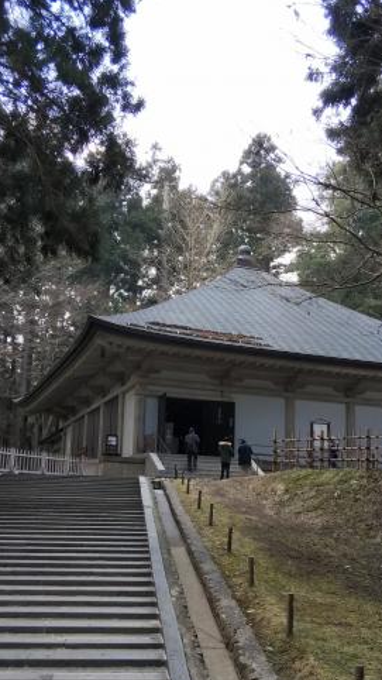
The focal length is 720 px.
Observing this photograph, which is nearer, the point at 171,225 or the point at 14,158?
the point at 14,158

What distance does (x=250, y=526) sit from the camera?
11.0m

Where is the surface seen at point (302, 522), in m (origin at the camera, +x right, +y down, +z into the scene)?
(1.85, 3.03, 11.88)

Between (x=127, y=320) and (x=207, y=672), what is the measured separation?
53.8ft

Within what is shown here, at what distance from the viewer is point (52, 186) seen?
14226mm

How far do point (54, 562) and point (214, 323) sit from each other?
1528 centimetres

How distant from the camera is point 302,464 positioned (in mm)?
17532

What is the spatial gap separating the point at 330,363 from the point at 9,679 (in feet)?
60.3

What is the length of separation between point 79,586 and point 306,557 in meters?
3.09

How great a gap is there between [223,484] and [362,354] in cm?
1042

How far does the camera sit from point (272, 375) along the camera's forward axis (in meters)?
23.4

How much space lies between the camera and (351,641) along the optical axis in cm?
603

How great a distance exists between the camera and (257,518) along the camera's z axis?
11.8m

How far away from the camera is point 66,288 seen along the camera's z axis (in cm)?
3912

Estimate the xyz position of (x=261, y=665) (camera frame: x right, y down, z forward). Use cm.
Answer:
(54, 250, 547)

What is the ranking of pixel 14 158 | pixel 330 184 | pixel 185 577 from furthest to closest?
pixel 14 158 > pixel 330 184 > pixel 185 577

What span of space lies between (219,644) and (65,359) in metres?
18.7

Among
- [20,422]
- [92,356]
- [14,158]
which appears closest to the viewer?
[14,158]

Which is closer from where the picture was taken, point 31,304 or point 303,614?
point 303,614

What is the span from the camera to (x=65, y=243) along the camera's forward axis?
14895mm

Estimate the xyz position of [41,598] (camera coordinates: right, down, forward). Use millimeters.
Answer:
(-1534, 2657, 7391)

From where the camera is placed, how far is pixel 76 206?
1457cm
